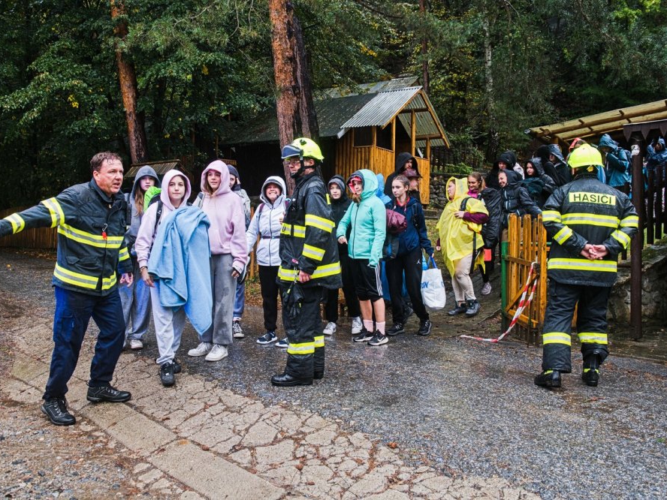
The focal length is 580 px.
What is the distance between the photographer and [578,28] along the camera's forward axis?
16036 mm

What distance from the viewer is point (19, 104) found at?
14.6 metres

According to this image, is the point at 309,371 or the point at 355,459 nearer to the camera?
the point at 355,459

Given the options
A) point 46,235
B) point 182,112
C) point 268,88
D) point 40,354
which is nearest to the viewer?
point 40,354

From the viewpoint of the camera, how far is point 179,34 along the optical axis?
11579mm

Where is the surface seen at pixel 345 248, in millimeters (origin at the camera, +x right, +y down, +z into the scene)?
(146, -22, 6908)

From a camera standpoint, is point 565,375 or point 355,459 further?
point 565,375

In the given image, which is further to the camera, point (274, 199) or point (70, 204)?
point (274, 199)

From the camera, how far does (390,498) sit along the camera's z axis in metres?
3.20

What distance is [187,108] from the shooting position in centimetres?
1704

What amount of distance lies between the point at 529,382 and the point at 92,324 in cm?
541

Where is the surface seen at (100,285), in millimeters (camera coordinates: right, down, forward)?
(-1766, 270, 4358)

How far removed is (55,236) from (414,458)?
762 inches

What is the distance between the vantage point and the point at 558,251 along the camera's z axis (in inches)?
201

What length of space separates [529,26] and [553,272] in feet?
38.1

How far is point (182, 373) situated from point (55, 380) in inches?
49.8

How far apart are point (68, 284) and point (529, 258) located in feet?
16.0

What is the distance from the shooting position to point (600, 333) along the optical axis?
5079 mm

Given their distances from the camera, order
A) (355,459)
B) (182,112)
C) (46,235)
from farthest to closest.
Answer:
(46,235) > (182,112) > (355,459)

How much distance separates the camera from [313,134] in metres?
10.6

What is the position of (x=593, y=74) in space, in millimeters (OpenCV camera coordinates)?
(10772, -7264, 24322)

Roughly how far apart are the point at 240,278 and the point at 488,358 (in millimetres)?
2717

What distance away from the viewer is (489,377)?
5351mm
